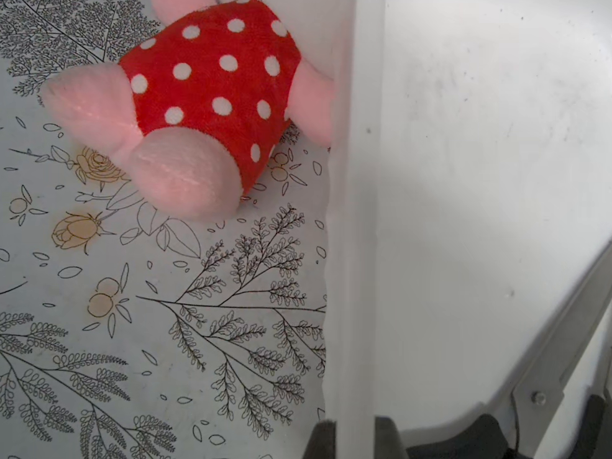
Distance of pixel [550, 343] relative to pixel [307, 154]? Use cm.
15.5 cm
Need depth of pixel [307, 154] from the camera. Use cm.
24.4 cm
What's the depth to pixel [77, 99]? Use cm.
17.1 cm
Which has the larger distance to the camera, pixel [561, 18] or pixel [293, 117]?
pixel [293, 117]
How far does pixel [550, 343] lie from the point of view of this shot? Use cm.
13.6 cm
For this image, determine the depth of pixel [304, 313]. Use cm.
21.1 cm
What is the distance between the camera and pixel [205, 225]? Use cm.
22.1 cm
